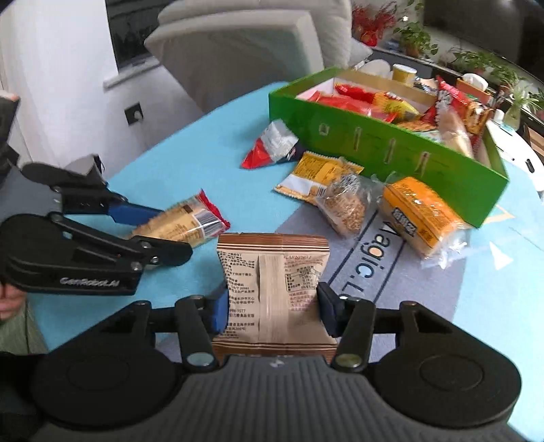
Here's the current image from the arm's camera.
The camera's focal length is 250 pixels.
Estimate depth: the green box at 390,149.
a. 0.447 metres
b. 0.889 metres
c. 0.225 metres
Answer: c
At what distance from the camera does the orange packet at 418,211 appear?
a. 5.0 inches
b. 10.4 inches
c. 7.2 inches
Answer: c
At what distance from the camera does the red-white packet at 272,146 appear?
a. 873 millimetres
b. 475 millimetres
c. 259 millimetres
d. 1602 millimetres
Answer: c
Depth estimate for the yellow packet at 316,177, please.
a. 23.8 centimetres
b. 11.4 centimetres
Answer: a
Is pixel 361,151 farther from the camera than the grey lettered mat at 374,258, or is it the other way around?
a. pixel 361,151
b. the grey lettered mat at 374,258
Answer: a
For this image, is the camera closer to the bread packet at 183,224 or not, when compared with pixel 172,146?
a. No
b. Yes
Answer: b
